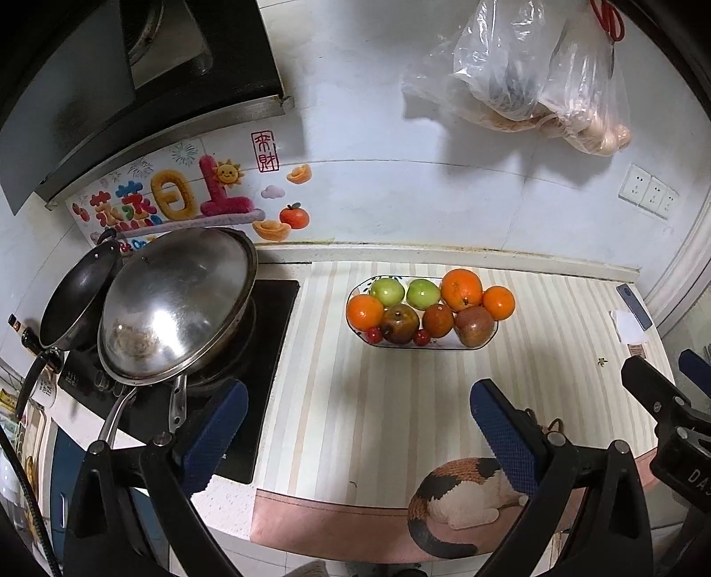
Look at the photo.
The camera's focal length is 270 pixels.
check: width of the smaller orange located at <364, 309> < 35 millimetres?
nope
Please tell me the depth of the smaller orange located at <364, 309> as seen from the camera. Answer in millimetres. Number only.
430
